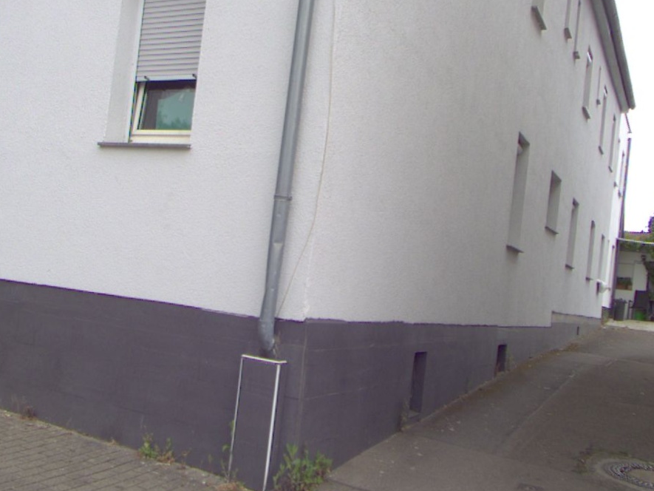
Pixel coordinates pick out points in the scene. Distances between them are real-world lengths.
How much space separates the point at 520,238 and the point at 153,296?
649 centimetres

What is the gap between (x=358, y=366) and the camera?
5.34 meters

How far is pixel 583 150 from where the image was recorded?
14805 millimetres

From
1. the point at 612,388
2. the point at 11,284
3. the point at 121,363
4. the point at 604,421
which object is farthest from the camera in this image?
the point at 612,388

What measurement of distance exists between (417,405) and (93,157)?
3.62m

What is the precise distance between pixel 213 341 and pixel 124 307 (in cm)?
81

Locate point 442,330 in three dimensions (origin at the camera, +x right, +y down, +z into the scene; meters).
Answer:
(1.10, 0.79, 7.12)

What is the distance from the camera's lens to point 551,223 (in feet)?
42.5

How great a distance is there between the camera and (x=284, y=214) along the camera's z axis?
4.56m

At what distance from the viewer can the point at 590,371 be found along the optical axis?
11113 millimetres

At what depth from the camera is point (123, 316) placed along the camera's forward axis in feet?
17.0

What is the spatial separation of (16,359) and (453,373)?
14.0ft

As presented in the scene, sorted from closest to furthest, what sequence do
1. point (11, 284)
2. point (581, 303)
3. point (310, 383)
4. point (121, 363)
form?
point (310, 383) < point (121, 363) < point (11, 284) < point (581, 303)

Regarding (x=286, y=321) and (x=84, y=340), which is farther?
(x=84, y=340)

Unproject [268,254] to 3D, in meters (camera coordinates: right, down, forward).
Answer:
(-0.39, 0.05, 4.74)

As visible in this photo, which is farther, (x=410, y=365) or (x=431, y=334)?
(x=431, y=334)

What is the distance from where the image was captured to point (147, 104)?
18.8 ft

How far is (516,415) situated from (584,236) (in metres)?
9.38

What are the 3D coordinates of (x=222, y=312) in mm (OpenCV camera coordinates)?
(-713, 435, 4859)

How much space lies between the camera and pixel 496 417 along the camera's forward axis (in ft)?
24.1

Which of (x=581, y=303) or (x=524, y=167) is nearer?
(x=524, y=167)

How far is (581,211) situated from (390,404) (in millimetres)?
10566

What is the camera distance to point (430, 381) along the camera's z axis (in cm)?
691
